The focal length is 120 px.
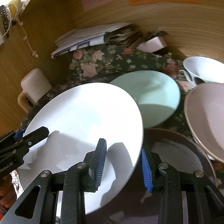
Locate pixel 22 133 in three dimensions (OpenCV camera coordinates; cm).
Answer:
(-16.7, 3.9, 17.7)

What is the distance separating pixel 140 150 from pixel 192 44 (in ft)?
1.102

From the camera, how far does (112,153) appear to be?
0.120 m

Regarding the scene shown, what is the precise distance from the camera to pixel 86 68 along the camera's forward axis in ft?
1.095

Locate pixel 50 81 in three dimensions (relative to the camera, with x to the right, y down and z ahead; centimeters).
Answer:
(-22.1, -10.6, 38.1)

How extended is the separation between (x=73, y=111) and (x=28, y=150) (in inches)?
3.77

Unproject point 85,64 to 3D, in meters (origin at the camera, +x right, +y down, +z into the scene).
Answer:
(-0.078, -0.136, 0.327)

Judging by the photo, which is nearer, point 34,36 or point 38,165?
point 38,165

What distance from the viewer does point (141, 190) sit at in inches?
5.48

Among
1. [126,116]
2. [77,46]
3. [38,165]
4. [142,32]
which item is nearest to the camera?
[126,116]

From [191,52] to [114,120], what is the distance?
32.1cm

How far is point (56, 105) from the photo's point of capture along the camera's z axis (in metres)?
0.196

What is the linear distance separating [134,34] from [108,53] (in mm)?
104

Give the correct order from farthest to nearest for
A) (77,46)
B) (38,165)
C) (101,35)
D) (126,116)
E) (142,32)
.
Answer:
(142,32), (77,46), (101,35), (38,165), (126,116)

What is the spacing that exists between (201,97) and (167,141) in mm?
101

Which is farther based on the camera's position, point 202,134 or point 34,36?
point 34,36

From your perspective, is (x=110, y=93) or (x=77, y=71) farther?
(x=77, y=71)

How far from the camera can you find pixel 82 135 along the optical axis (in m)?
0.153

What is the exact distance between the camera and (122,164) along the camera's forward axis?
0.345 ft

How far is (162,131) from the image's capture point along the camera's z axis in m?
0.172

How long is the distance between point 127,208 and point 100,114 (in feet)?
0.445

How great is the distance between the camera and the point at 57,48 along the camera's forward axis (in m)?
0.348

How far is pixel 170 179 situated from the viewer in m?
0.059
